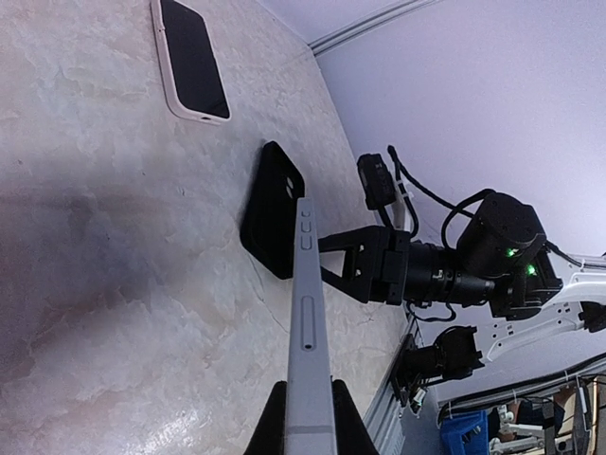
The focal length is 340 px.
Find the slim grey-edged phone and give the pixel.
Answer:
[306,341]

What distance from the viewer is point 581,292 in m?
0.333

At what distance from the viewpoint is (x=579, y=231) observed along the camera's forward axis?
0.591m

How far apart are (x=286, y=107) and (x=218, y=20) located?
0.166 m

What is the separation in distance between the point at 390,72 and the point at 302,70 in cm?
27.2

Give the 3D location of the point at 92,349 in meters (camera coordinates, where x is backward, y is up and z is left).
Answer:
(-0.141, -0.062, 0.109)

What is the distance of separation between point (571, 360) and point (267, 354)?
817 mm

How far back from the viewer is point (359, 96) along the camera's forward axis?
2.634ft

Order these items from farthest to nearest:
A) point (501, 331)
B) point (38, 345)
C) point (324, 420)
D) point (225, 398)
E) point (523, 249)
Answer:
point (501, 331) → point (523, 249) → point (225, 398) → point (38, 345) → point (324, 420)

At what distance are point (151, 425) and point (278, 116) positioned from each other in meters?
0.399

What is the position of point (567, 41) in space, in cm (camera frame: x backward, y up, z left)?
(-55.3, 46.3, -65.3)

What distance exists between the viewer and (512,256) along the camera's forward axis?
0.250 metres

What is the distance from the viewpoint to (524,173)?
2.117ft

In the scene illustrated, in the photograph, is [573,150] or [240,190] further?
[573,150]

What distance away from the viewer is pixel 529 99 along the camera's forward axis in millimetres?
621

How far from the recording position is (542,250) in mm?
285

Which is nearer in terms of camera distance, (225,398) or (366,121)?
(225,398)

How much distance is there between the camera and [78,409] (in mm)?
120
